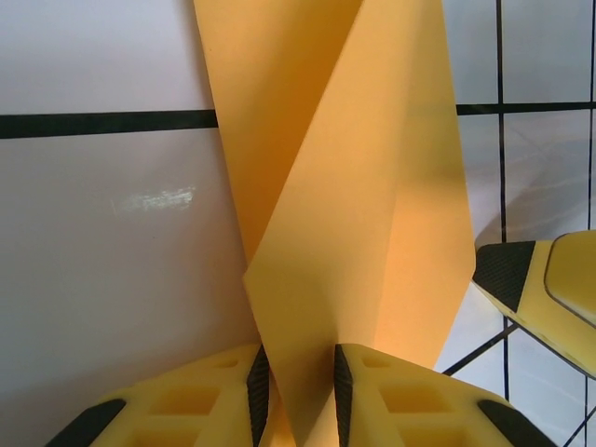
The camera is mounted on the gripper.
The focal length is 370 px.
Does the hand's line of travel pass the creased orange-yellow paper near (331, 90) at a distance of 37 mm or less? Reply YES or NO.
NO
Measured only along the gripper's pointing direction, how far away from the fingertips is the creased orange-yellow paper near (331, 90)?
3 cm
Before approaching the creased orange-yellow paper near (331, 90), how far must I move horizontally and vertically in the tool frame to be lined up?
right: 1 cm; up: 6 cm
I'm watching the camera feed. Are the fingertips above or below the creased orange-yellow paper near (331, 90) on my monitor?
below
